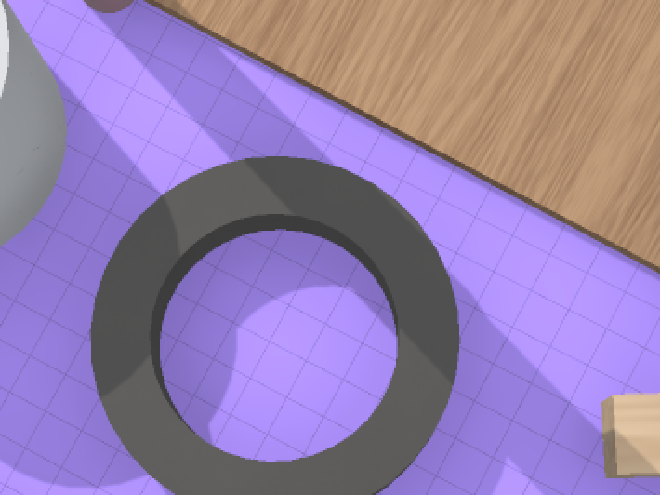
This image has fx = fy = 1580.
| camera depth of point (x=25, y=45) | 45.9 cm |
| spatial distance point (x=562, y=408) to point (x=257, y=274) | 10.6 cm |
| distance camera to point (x=582, y=12) | 51.4 cm |
